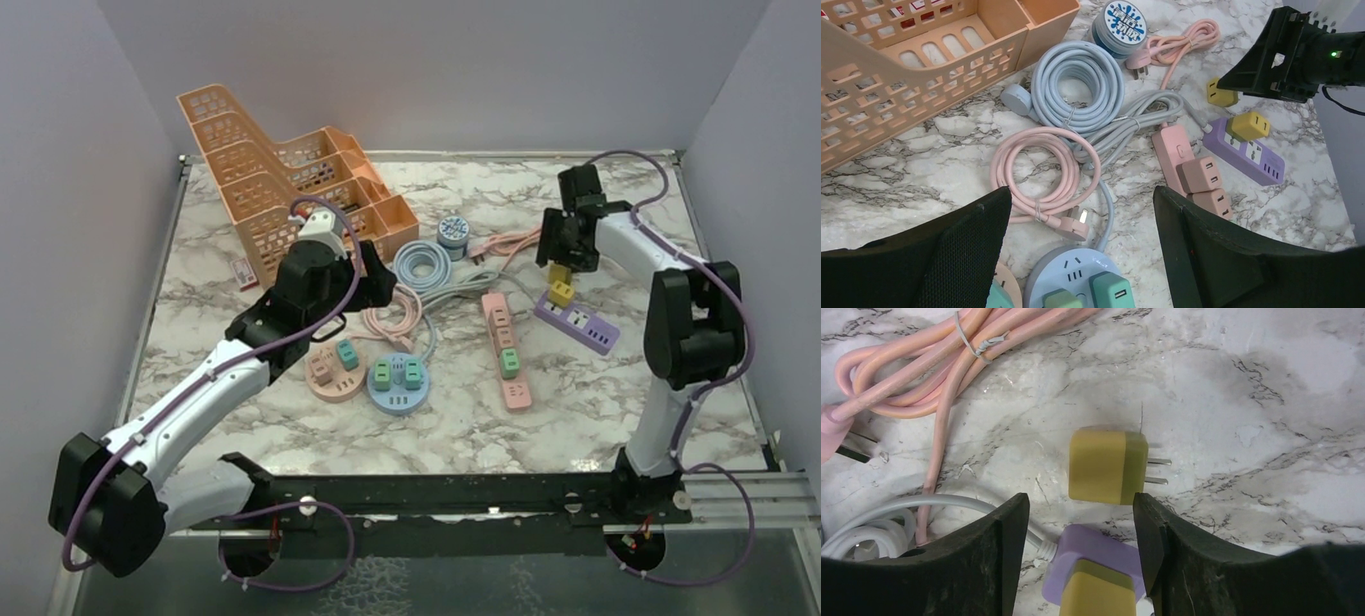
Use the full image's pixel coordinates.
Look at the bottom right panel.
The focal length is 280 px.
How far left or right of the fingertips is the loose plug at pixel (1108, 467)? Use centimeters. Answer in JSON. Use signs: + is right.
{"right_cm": 1.5}

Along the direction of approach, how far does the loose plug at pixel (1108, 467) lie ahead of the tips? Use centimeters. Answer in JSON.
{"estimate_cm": 1.8}

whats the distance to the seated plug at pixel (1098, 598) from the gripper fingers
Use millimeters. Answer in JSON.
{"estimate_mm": 57}

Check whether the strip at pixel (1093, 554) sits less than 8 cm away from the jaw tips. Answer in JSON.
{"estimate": true}

